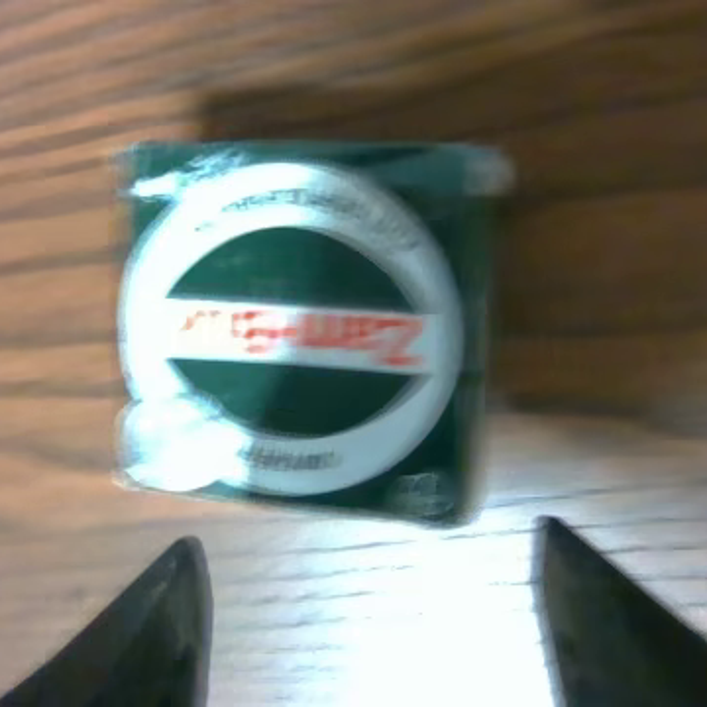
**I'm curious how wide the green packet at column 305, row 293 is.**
6.2cm

